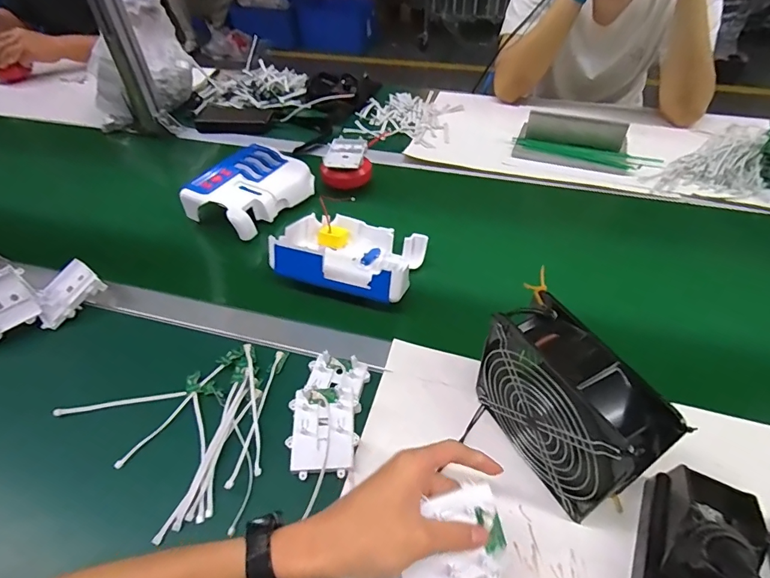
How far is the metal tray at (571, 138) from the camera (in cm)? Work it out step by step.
Opposite edges: (519, 133), (623, 147)
Physical size ≈ 19.7 cm
Size in the image = √((623 - 519)² + (147 - 133)²) = 105 px
Focal length ≈ 440 px
Distance from the camera = focal length × physical size / size in the image = 440 × 19.7 / 105 = 82.6 cm
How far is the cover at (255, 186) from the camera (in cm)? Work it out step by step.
Opposite edges: (197, 222), (296, 158)
Physical size ≈ 19.3 cm
Size in the image = √((296 - 197)² + (222 - 158)²) = 118 px
Distance from the camera = focal length × physical size / size in the image = 440 × 19.3 / 118 = 72.0 cm
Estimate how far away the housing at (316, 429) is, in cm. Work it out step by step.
Opposite edges: (303, 389), (303, 480)
Physical size ≈ 9.2 cm
Size in the image = 480 - 389 = 91 px
Distance from the camera = focal length × physical size / size in the image = 440 × 9.2 / 91 = 44.5 cm
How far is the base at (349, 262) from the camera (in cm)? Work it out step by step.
Opposite edges: (272, 235), (415, 269)
Physical size ≈ 20.3 cm
Size in the image = √((415 - 272)² + (269 - 235)²) = 147 px
Distance from the camera = focal length × physical size / size in the image = 440 × 20.3 / 147 = 60.8 cm
